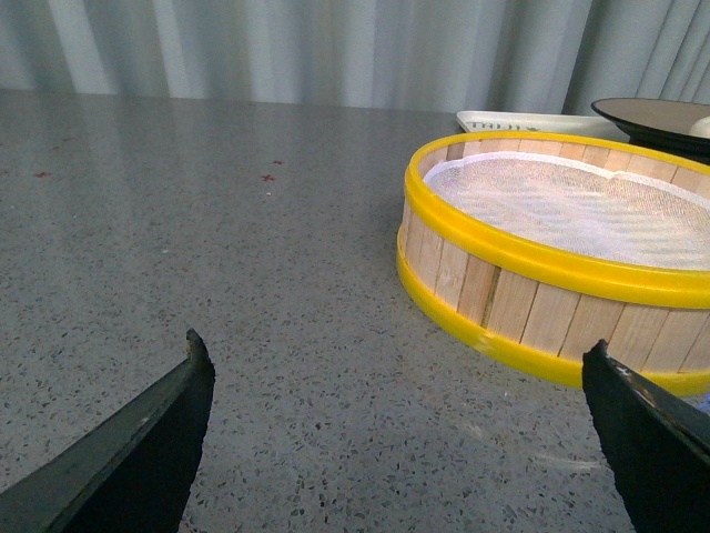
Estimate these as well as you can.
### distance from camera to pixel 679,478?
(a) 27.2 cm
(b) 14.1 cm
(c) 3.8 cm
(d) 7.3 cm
d

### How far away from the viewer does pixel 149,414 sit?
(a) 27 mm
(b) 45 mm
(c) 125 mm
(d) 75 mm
d

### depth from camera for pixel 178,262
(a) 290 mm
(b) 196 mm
a

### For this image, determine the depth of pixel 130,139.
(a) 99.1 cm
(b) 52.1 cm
b

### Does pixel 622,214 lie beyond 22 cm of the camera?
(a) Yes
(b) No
a

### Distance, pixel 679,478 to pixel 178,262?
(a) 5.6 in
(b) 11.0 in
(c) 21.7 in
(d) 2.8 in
b

